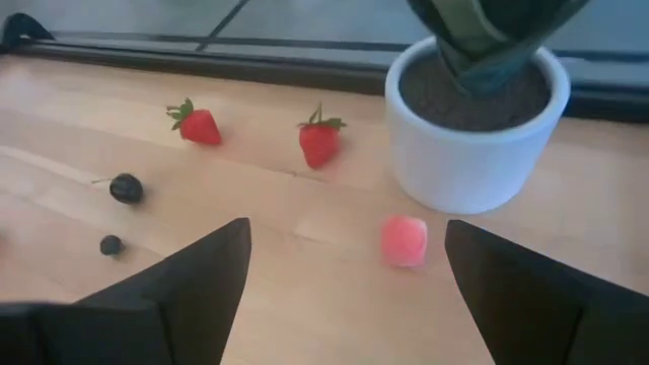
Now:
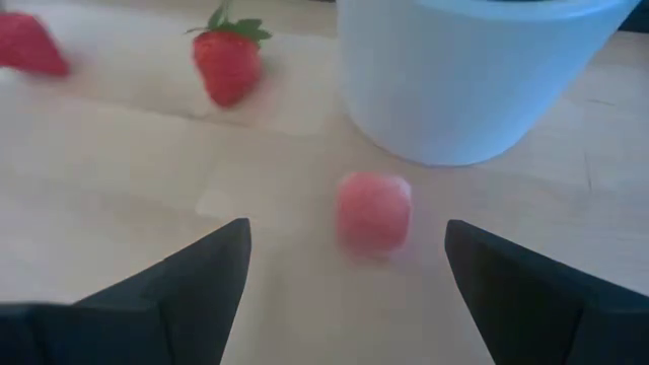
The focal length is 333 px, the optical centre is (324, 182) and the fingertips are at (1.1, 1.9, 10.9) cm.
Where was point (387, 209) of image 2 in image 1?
[411, 239]
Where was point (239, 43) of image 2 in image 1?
[326, 131]
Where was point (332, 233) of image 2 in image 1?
[377, 254]
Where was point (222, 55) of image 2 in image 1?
[315, 138]
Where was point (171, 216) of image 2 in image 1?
[280, 235]
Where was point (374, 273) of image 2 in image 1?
[403, 281]
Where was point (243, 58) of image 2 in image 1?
[328, 140]
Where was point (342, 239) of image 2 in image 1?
[383, 259]
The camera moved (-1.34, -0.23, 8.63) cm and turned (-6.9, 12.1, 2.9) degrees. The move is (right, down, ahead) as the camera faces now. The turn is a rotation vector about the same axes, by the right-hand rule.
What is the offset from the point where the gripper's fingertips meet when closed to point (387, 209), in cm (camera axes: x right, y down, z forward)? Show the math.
In image 1: (411, 239)
Lens distortion: small
Without the rotation = (411, 239) rotated by (6.9, -12.1, -2.9) degrees = (340, 195)
Disparity in x = 340 - 387 = -47 px
Pixels from centre = 340 - 324 = 16 px
Depth = (focal length · move right - pixels from centre · move ahead) / disparity = (333 · (-1.34) - 16 · 8.63) / (-47) = (-446.22 - 138.08) / (-47) = -584.3 / (-47) = 12.4 cm
Right of the camera = (x - centre x) · depth / focal length = (387 - 324) · 12.4 / 333 = 2.3 cm
Down from the camera = (y - centre y) · depth / focal length = (209 - 182) · 12.4 / 333 = 1.0 cm
Offset = (right, down, depth) - fingertips = (2.3, 1.0, 12.4) - (1.1, 1.9, 10.9) = (1.2, -0.9, 1.5) cm
Would closing now pinch that exact spot? no
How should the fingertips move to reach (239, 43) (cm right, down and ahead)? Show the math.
In image 1: (326, 131)
Lens distortion: small
Without the rotation = (326, 131) rotated by (6.9, -12.1, -2.9) degrees = (250, 89)
Disparity in y = 89 - 43 = 46 px
Pixels from centre = 89 - 182 = -93 px
Depth = (focal length · move down - pixels from centre · move ahead) / disparity = (333 · (-0.23) - (-93) · 8.63) / 46 = (-76.59 - (-802.59)) / 46 = 726 / 46 = 15.8 cm
Right of the camera = (x - centre x) · depth / focal length = (239 - 324) · 15.8 / 333 = -4.0 cm
Down from the camera = (y - centre y) · depth / focal length = (43 - 182) · 15.8 / 333 = -6.6 cm
Offset = (right, down, depth) - fingertips = (-4.0, -6.6, 15.8) - (1.1, 1.9, 10.9) = (-5.1, -8.5, 4.9) cm
Would closing now pinch that exact spot? no
